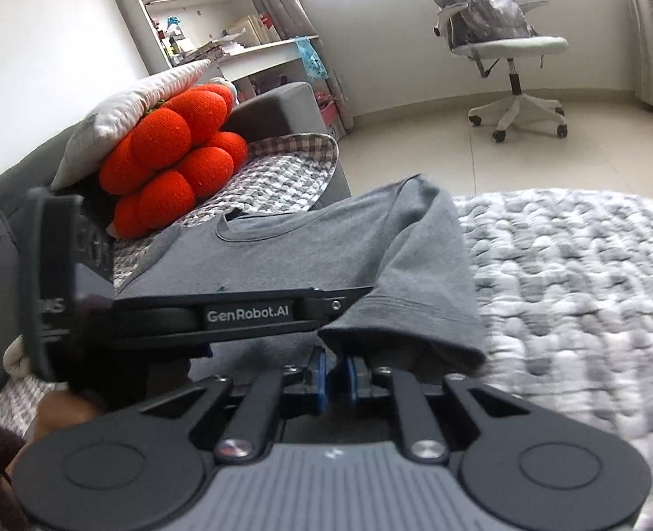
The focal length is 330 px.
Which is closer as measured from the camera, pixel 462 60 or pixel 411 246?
pixel 411 246

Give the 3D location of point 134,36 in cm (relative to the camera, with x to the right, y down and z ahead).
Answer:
(-88.9, -106.7, 104.4)

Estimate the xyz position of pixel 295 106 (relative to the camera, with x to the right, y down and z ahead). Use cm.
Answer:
(-7.7, -39.2, 74.3)

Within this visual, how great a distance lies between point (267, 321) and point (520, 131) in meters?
1.644

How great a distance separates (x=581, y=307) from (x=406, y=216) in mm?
152

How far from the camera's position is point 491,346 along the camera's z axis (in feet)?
0.512

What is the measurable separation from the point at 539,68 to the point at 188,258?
7.106 feet

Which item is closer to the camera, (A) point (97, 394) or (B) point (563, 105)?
(A) point (97, 394)

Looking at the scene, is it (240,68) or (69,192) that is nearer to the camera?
(69,192)

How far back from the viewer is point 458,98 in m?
1.787

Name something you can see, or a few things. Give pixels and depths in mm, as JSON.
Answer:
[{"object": "blanket", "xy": [572, 291], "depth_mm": 157}]

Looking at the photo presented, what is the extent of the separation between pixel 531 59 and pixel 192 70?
1887 millimetres

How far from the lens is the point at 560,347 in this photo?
135mm

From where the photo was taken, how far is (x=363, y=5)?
157.5cm

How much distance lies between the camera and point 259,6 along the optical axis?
1627 millimetres

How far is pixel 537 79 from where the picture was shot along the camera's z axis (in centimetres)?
147.3

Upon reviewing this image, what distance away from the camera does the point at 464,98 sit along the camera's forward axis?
1.769 meters

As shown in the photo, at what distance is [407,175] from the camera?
1314mm
